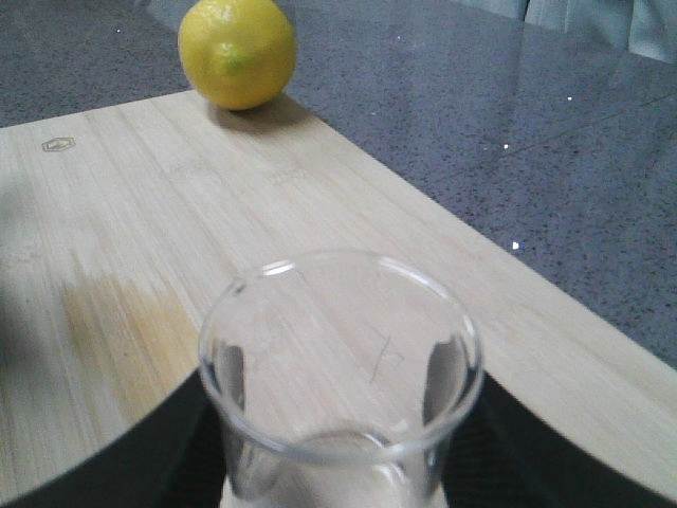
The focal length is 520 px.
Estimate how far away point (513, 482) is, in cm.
7.1
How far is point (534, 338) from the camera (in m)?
0.17
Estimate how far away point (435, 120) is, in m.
0.35
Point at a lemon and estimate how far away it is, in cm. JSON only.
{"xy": [236, 42], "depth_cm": 26.5}
